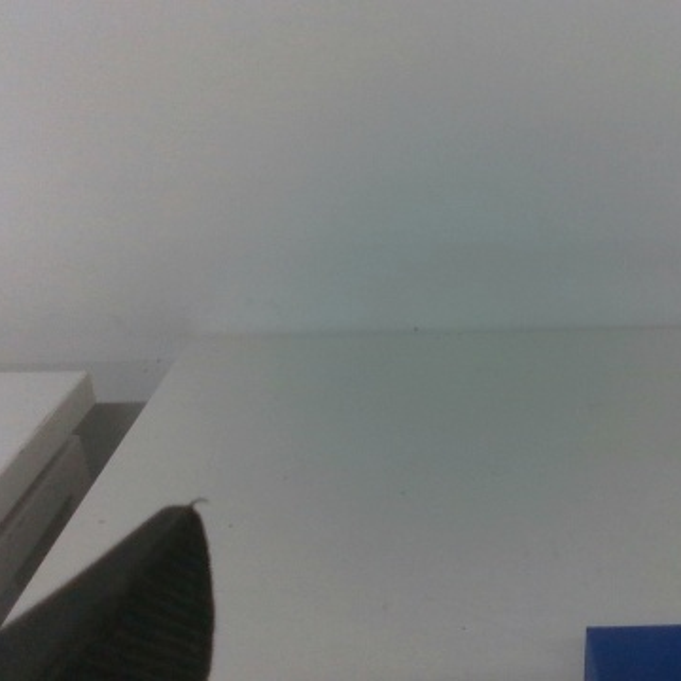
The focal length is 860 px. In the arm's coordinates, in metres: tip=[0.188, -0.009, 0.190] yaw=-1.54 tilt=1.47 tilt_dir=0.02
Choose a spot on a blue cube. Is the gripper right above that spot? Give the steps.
Blue cube: at (666, 651)
Spot straight below the gripper: below the image
Error right in the image ≈ 0.077 m
Error up in the image ≈ 0.127 m
Image right, in the arm's axes = (cos(yaw), sin(yaw)) = (cos(-1.54), sin(-1.54)) = (0.031, -1.000)
Image up, in the arm's axes = (-sin(yaw), cos(yaw)) = (1.000, 0.031)
Move = error right × image right + error up × image up = 0.077 × (0.031, -1.000) + 0.127 × (1.000, 0.031) = (0.129, -0.073) m
Goal = tip + move = (0.188, -0.009) + (0.129, -0.073) = (0.317, -0.082) m
Distance to move = √(0.129² + (-0.073)²) = 0.148 m
Lined up (within 0.02 m)? 0.148 ≥ 0.02, so no
